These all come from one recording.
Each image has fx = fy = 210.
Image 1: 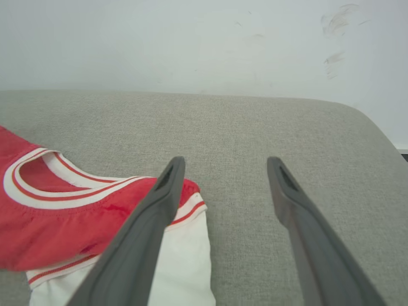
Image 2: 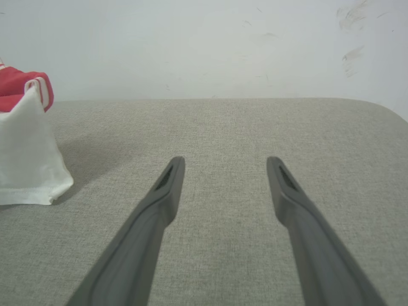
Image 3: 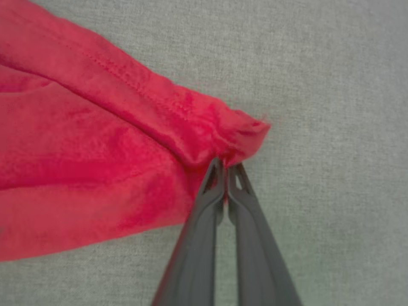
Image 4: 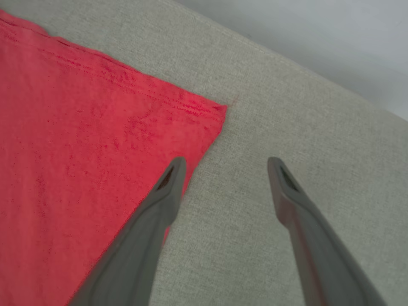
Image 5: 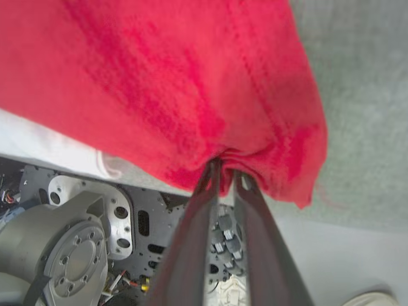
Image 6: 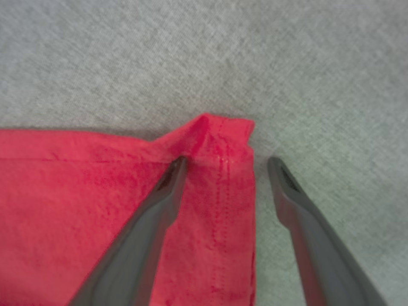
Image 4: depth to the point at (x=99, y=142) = 0.178 m.
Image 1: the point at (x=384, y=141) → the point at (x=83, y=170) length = 0.436 m.
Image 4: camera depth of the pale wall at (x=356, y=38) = 0.285 m.
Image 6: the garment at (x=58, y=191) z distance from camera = 0.127 m.
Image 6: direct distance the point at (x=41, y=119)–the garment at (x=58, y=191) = 0.042 m.
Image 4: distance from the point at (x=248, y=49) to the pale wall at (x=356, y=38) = 0.218 m.
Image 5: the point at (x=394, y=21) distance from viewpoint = 0.056 m.
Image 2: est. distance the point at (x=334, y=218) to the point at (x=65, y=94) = 0.734 m.
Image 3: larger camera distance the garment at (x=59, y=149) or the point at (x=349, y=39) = The point at (x=349, y=39).
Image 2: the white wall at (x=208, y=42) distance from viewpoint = 0.494 m.
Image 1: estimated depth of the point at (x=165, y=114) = 0.352 m.
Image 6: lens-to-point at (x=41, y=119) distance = 0.118 m.
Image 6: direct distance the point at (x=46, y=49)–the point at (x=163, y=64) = 0.059 m.
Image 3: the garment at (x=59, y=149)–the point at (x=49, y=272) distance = 0.063 m.
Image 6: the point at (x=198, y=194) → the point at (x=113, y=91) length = 0.068 m.
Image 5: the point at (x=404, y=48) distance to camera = 0.059 m.
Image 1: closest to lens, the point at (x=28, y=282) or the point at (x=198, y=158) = The point at (x=28, y=282).
